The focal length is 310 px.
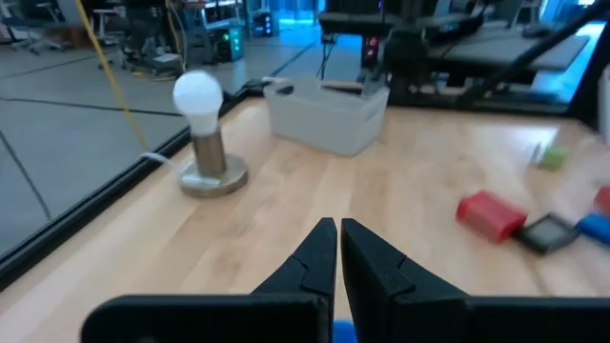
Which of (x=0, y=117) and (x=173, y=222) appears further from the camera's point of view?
(x=0, y=117)

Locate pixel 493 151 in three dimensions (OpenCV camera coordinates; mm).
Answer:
(321, -41, 529)

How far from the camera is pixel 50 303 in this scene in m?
0.286

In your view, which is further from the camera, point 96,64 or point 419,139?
point 96,64

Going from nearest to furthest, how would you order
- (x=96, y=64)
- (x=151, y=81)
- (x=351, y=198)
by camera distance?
1. (x=351, y=198)
2. (x=151, y=81)
3. (x=96, y=64)

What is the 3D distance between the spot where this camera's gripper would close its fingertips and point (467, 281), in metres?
0.257

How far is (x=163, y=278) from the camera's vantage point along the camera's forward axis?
1.013 ft

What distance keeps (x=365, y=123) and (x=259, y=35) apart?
5.129m

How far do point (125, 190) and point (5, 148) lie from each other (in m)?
2.775

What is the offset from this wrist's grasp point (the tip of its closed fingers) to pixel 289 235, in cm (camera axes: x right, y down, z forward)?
(-3.1, 5.2, 24.9)

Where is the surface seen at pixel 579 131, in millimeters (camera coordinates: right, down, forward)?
(532, -85, 596)

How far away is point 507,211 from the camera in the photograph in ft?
1.137

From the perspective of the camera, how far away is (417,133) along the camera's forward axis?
59.0 cm

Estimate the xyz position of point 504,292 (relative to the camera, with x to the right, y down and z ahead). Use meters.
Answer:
(0.187, 0.112, 0.290)

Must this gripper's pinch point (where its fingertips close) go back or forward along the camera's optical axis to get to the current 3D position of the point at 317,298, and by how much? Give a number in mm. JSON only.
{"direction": "back", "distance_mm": 72}

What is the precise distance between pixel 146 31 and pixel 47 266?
4114mm

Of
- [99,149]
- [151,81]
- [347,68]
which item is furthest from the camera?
[151,81]

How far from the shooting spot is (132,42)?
368.6cm

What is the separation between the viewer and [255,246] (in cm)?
34.6

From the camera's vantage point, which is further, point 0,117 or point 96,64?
point 96,64

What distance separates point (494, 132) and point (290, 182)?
16.69 inches

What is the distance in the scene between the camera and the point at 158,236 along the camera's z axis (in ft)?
1.176

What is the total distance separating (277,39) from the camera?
16.781 ft

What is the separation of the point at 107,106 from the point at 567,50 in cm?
353.5

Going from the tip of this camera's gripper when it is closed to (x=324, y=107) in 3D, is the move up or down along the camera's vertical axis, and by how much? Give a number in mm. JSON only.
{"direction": "up", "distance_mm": 123}

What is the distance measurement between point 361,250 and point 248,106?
69.1 cm

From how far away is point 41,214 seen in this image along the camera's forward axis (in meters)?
1.631
